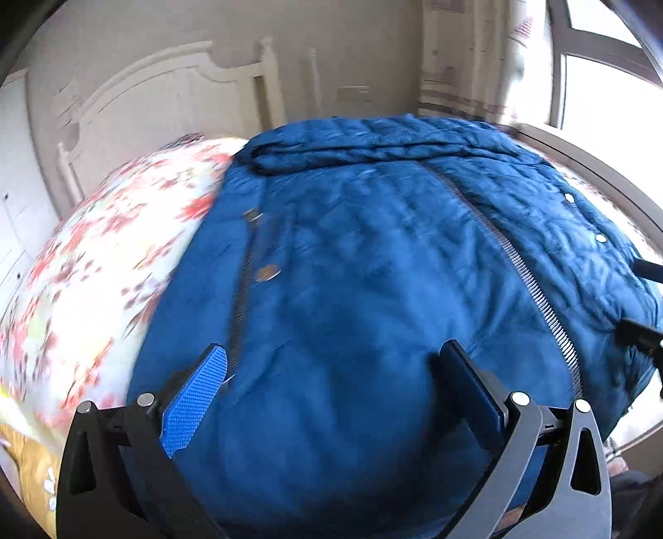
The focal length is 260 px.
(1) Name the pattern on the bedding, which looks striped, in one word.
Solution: Floral
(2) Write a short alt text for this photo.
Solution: A robot gripper is poised over a quilted blue garment spread on a bed with floral bedding.
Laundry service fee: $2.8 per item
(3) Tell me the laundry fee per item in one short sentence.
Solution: The laundry fee is $2.8 per item.
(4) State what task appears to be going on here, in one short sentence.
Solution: The gripper seems to be handling or folding a garment laid out on a bed.
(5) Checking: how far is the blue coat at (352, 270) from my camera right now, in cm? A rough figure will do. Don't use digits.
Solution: Fifteen centimetres
